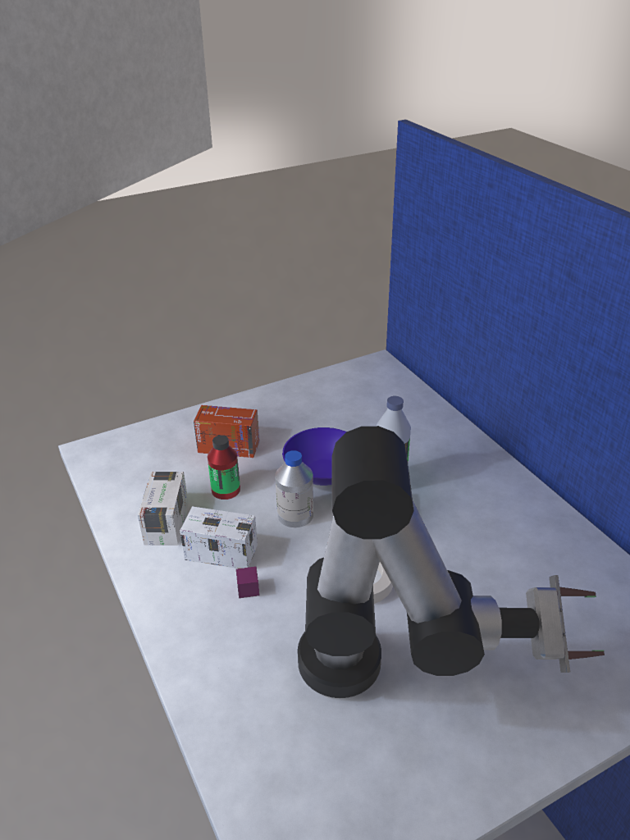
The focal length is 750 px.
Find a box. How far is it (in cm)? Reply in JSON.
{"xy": [163, 509], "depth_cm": 132.3}
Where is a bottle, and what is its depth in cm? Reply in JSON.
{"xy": [294, 491], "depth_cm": 133.7}
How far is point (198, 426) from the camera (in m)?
1.528
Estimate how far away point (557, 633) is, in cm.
104.9
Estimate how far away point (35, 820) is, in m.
1.878
